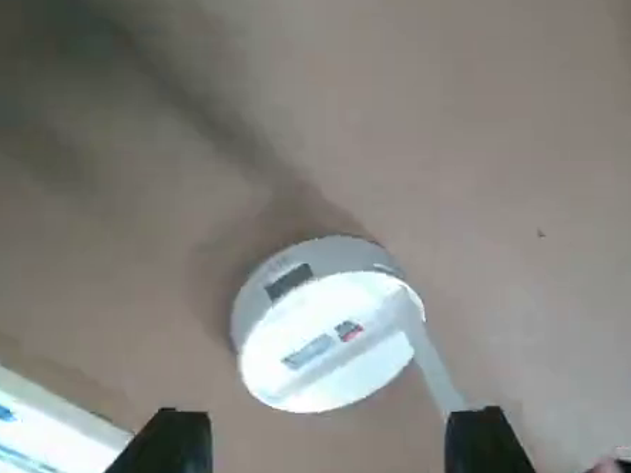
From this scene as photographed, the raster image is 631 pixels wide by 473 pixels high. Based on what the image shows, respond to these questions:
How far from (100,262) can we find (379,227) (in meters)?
0.16

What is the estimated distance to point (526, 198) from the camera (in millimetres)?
363

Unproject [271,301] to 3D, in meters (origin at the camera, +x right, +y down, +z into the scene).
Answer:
(-0.024, 0.036, 0.307)

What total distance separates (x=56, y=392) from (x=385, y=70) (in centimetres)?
26.7

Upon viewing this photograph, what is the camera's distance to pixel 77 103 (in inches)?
9.93

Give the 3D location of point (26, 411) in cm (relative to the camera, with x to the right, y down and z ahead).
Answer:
(-16.1, 9.8, 32.1)

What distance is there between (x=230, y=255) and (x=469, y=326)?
20.6cm

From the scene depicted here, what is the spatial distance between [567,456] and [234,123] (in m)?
0.57

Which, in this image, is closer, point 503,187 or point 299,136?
point 299,136

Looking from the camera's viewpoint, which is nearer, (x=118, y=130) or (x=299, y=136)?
(x=118, y=130)

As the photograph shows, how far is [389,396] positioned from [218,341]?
0.16 metres

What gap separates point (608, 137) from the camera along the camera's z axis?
0.35 m

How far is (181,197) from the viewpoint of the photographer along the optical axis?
0.958 ft

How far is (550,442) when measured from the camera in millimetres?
580

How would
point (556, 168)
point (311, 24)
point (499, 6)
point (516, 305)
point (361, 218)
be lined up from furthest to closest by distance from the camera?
1. point (516, 305)
2. point (556, 168)
3. point (361, 218)
4. point (499, 6)
5. point (311, 24)

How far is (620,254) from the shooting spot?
42.8 centimetres

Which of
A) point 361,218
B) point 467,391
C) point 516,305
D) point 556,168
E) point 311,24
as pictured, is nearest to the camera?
point 311,24

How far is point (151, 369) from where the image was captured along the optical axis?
35.2 cm

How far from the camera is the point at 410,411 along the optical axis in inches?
18.28

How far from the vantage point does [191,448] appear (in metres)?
0.12

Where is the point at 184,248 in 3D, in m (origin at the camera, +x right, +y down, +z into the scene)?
(-0.071, 0.007, 0.310)

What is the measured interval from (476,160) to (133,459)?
0.892 ft
